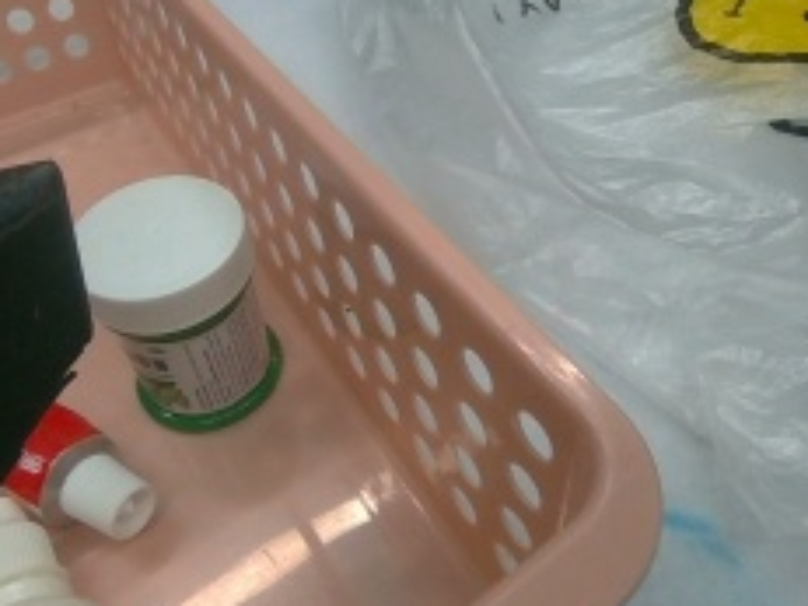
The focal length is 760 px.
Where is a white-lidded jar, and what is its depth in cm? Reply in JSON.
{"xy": [162, 232], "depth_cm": 17.3}
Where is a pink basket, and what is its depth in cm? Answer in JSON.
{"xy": [421, 509], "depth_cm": 18.1}
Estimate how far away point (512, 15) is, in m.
0.337
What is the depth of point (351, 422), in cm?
19.8
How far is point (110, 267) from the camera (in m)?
0.166
